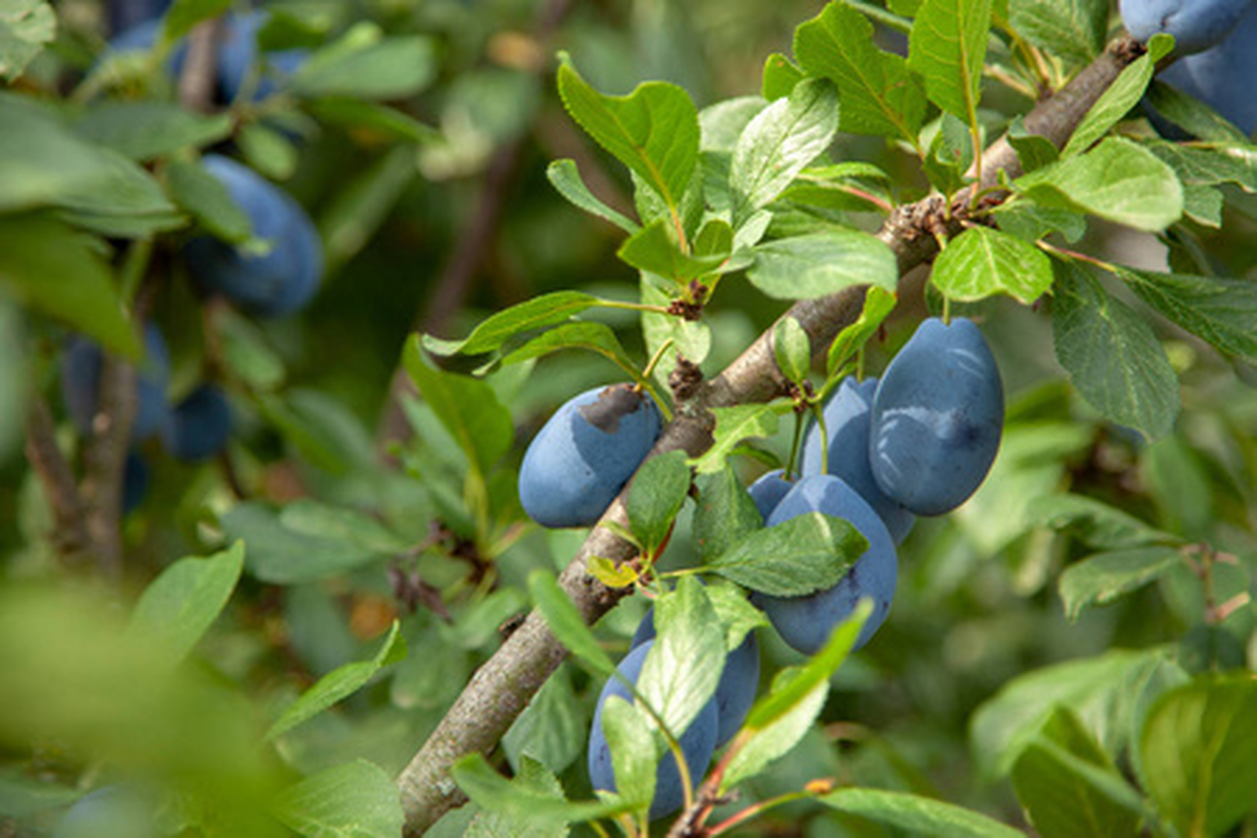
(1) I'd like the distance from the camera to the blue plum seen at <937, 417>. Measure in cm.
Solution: 38.1 centimeters.
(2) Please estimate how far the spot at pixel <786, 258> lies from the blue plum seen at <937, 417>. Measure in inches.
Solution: 2.0 inches.
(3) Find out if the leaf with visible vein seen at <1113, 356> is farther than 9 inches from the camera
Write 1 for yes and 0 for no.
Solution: 1
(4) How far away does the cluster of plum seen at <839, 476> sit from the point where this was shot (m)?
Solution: 0.400 meters.
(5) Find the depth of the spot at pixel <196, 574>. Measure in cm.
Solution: 42.4 centimeters.
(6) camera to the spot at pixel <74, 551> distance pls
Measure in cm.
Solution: 54.1 centimeters.
